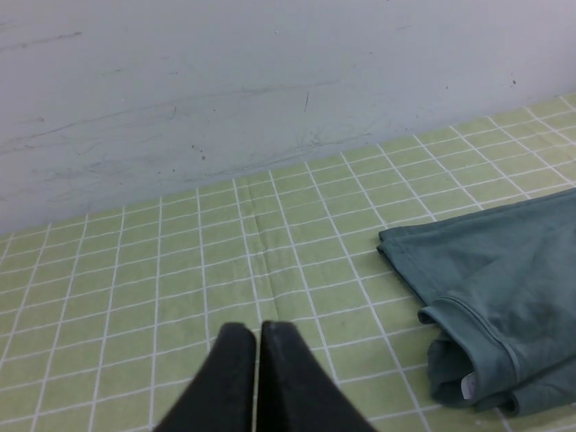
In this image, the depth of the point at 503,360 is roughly 40.3 centimetres.
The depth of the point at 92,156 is 71.3 centimetres.
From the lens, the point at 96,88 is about 66.7 centimetres away.
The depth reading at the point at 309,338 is 50.6 centimetres.
